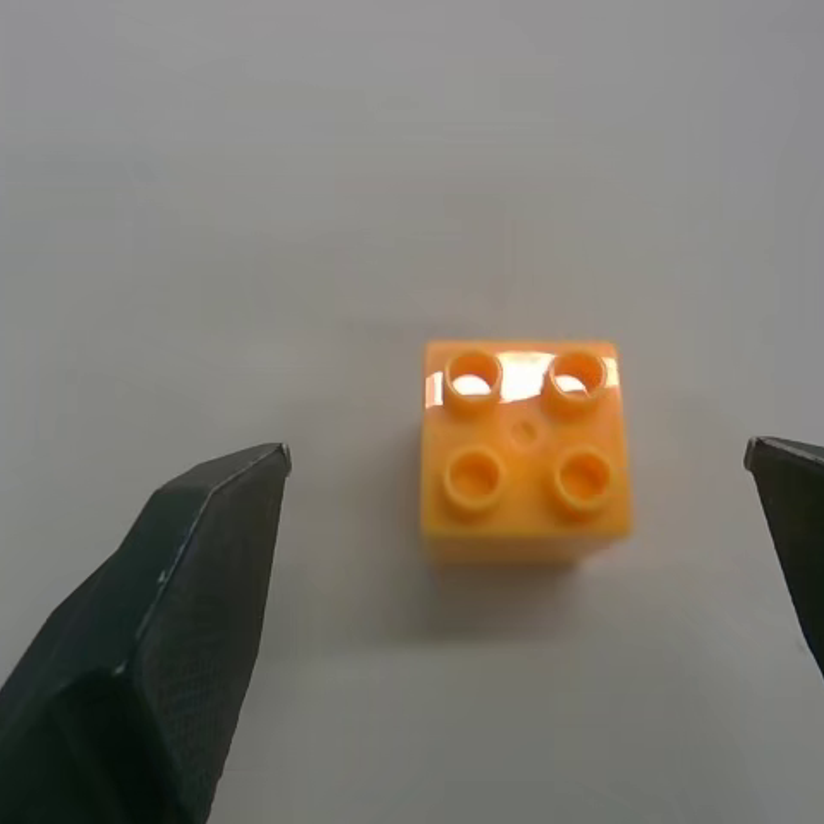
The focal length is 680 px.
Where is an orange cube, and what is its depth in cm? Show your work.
Position in the image: (526, 484)
Edges: (423, 452), (625, 452)
Apparent size = 625 − 423 = 202 px
Actual size ≈ 3.1 cm
Distance from the camera = focal length × actual size ÷ apparent size = 680 × 3.1 ÷ 202 = 10.4 cm
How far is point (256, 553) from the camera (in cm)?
8.6
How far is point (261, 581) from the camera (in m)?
0.09
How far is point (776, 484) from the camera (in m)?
0.09
